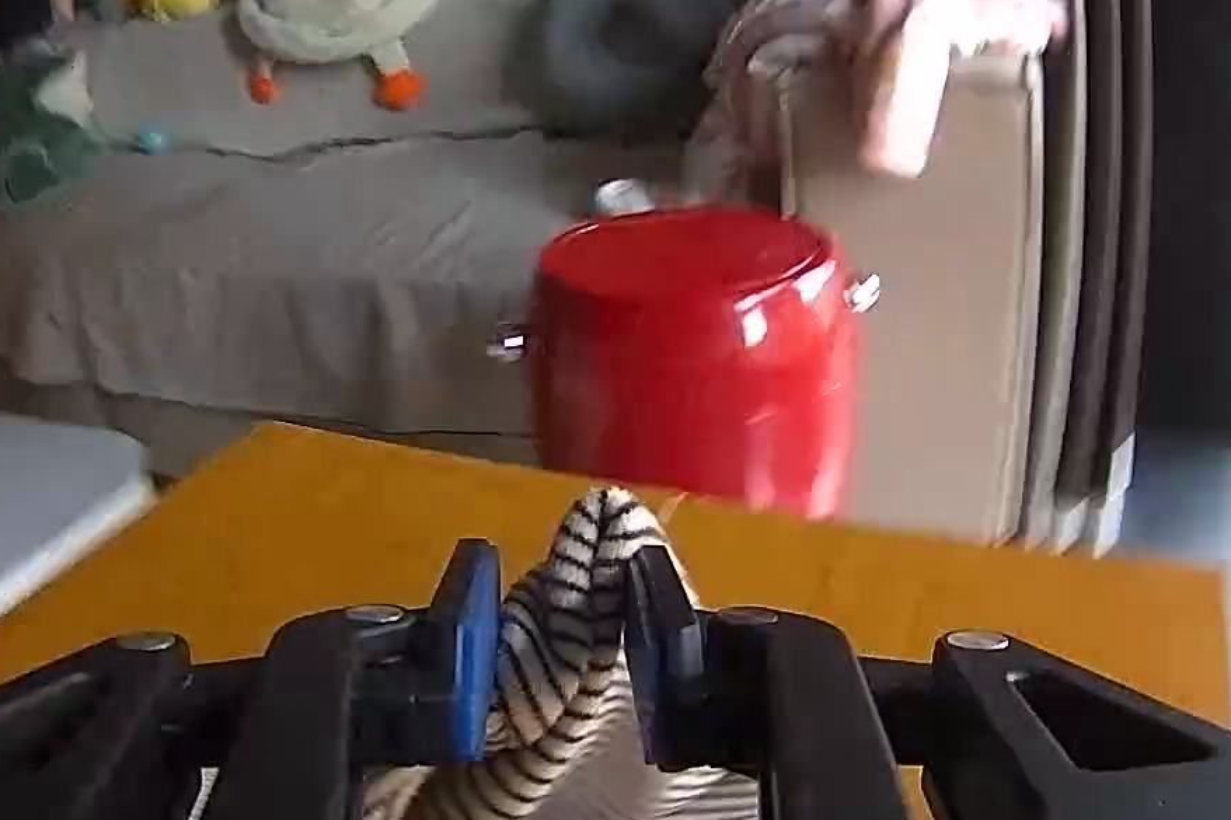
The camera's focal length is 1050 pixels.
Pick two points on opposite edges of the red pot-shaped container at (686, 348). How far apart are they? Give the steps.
Physical size ~ 24.3 cm
Edges: (530, 315), (853, 376)
Size in the image = sqrt((853 - 530)**2 + (376 - 315)**2) = 329 px
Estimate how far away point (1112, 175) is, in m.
1.006
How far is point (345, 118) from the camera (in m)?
1.839
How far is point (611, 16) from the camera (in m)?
1.526
